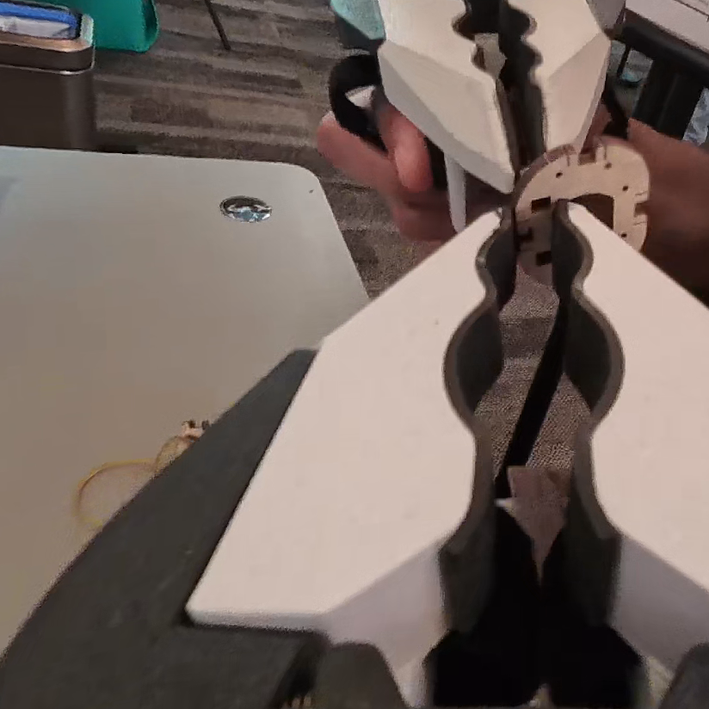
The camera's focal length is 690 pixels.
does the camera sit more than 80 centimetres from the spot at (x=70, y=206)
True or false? False
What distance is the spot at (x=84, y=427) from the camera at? It's about 37.7 centimetres away.
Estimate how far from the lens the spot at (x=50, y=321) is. Its depth is about 43.1 centimetres.
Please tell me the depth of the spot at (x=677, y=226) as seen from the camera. I'd estimate 35.0 centimetres.
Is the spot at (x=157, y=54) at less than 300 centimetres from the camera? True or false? True
